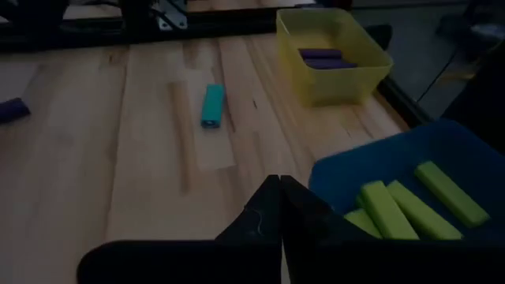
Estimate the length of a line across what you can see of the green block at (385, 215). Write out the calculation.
True size: about 2.7 cm
Edge pixels: (374, 223), (398, 207)
Apparent size = sqrt((398 - 374)^2 + (223 - 207)^2) = 29 px
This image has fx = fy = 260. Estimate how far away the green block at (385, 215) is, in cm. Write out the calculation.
Distance from the camera = focal length * true size / apparent size = 260 * 2.7 / 29 = 24.2 cm
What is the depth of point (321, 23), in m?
0.465
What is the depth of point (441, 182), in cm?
27.6
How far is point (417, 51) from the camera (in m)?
2.125
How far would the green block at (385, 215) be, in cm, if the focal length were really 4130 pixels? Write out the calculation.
Distance from the camera = focal length * true size / apparent size = 4130 * 2.7 / 29 = 384.5 cm
